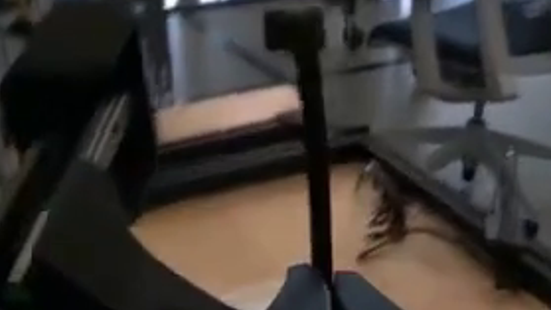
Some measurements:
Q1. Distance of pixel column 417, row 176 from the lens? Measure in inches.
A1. about 19.0 inches

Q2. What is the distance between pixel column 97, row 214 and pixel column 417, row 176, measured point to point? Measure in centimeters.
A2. about 37.4 centimeters

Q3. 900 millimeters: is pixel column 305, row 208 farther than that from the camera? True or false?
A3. false

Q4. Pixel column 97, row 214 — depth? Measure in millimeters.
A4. about 136 millimeters

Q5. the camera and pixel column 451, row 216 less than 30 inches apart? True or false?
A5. true

